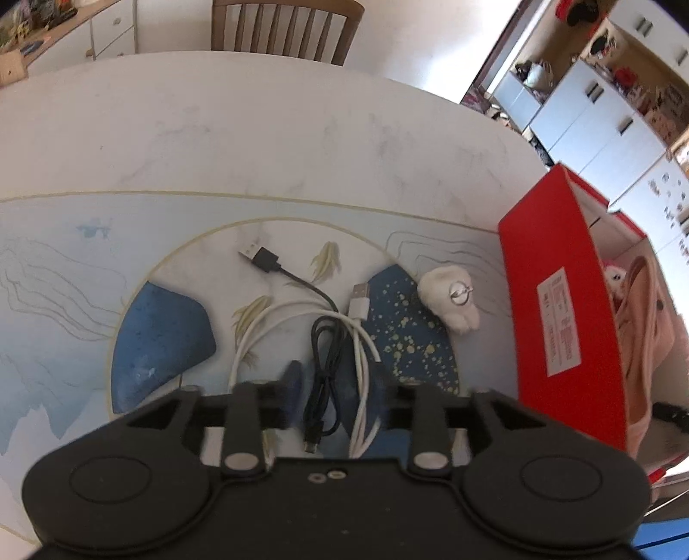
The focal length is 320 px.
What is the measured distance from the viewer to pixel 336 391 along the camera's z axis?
189mm

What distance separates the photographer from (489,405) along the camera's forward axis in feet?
0.259

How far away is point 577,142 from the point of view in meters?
1.455

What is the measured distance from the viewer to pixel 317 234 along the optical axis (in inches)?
9.23

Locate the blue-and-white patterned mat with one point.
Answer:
(65,302)

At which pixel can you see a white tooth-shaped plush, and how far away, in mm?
(452, 302), 213 mm

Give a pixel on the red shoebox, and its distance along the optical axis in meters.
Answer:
(560,310), 0.196 meters

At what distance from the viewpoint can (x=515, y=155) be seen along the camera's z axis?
0.394 metres

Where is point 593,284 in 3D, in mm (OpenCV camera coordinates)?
(171, -6, 167)

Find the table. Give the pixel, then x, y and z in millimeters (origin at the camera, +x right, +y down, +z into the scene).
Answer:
(259, 129), at (-76, -154, 268)

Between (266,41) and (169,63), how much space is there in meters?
0.611

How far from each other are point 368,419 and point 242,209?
17.1cm

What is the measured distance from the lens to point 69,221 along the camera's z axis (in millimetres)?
181

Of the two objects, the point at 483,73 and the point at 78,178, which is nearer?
the point at 78,178

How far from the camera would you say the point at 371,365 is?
198 mm

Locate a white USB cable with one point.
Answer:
(358, 328)

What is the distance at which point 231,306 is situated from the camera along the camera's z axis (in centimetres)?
19.5

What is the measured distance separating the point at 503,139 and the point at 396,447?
454 mm

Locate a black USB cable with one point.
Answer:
[323, 345]

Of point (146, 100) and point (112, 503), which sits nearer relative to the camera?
point (112, 503)

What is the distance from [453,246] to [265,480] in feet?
0.833

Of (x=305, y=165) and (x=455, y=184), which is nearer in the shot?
(x=305, y=165)

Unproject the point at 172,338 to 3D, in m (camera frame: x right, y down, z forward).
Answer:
(-0.101, 0.027, 0.176)
